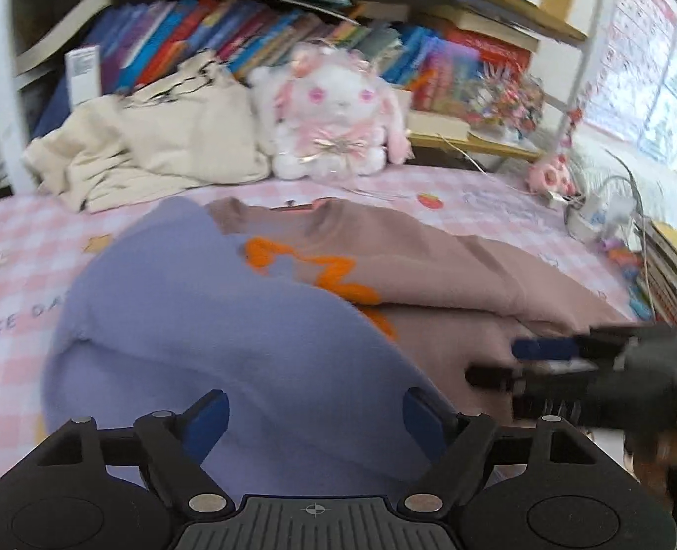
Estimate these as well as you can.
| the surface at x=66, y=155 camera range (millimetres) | 347 |
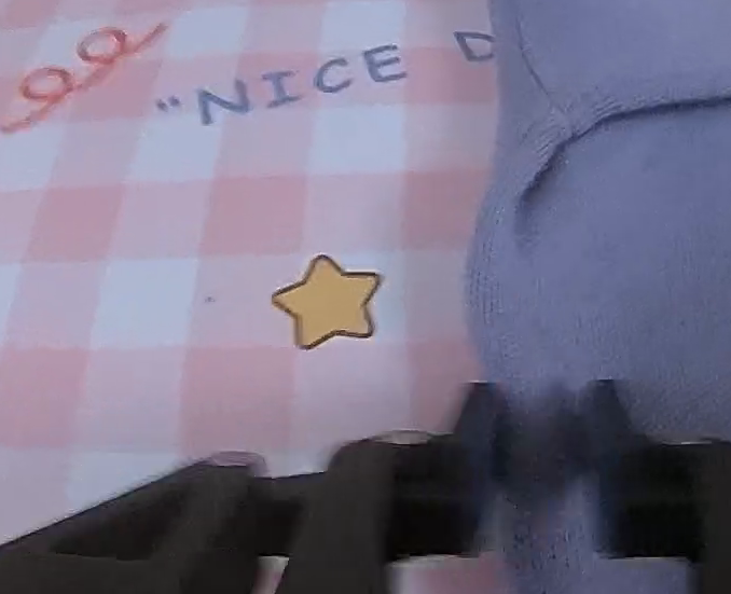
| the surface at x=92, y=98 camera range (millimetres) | 239 |
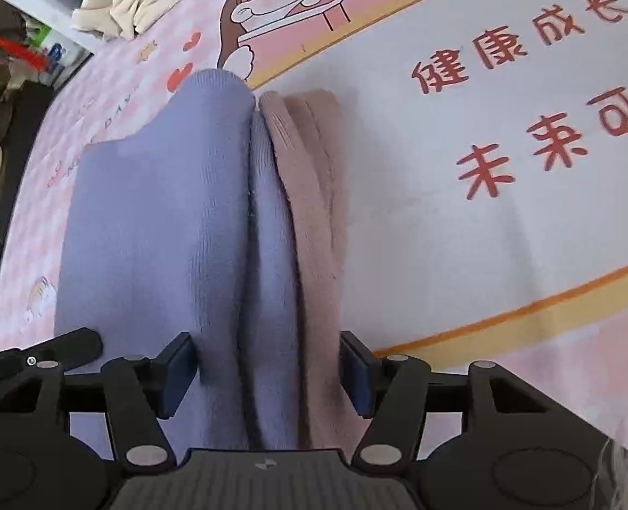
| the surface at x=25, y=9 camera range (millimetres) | 406 |
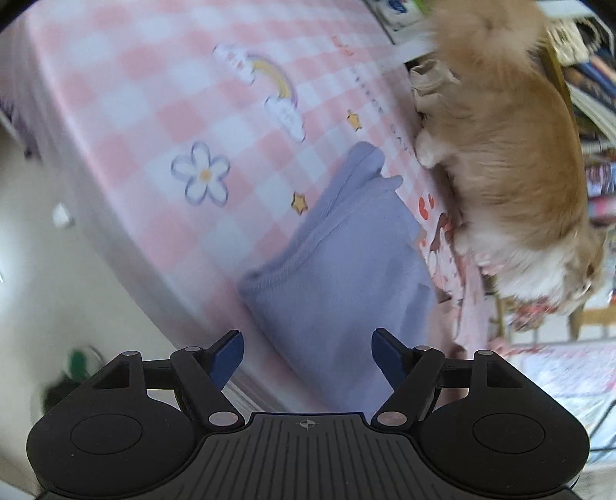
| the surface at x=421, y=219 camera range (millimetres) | 379 |
